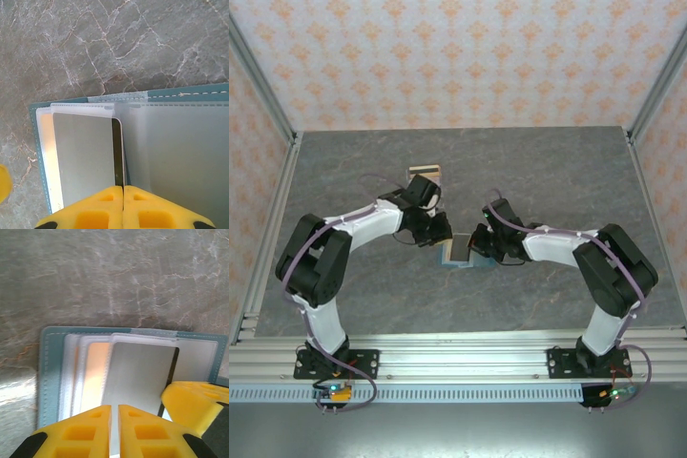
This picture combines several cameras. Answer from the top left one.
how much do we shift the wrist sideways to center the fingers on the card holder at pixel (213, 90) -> My estimate is 3.0 cm to the right.
